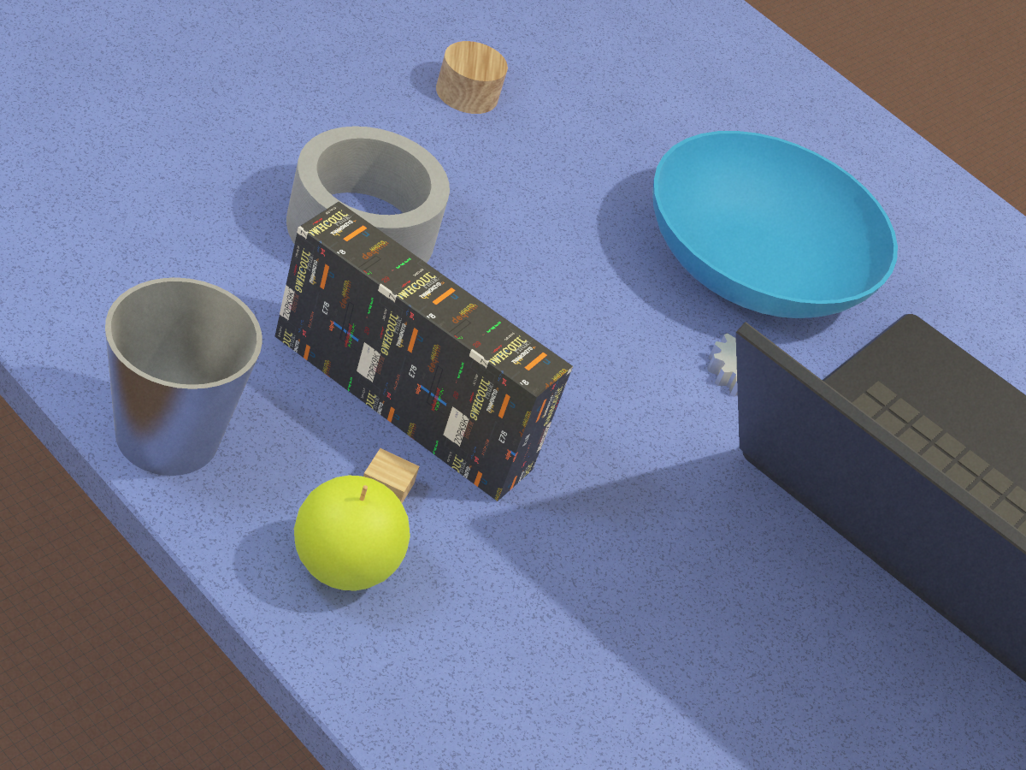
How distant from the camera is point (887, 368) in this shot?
1.19 metres

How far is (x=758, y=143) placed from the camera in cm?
128.5

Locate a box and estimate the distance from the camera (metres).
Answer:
(420, 350), 1.012 metres

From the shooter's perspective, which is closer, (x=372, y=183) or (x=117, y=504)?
(x=117, y=504)

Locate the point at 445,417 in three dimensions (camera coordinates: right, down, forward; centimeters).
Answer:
(-4.0, 1.9, 102.8)

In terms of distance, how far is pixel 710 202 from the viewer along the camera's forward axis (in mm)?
1277

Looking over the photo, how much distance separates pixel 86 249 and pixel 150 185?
78 mm

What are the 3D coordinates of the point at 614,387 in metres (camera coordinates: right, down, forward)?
(0.066, 0.001, 1.131)

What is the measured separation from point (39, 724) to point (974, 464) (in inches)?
35.30

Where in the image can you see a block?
(392, 472)

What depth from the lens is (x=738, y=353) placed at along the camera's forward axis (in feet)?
3.14

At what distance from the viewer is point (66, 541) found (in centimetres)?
174.0

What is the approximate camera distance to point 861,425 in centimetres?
90.4

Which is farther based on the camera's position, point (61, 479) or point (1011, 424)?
point (61, 479)

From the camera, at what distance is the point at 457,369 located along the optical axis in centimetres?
100.1

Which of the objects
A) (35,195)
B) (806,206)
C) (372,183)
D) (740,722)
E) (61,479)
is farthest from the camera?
(61,479)

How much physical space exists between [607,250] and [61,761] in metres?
0.73

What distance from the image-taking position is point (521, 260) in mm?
1195

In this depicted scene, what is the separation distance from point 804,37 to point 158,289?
6.393ft
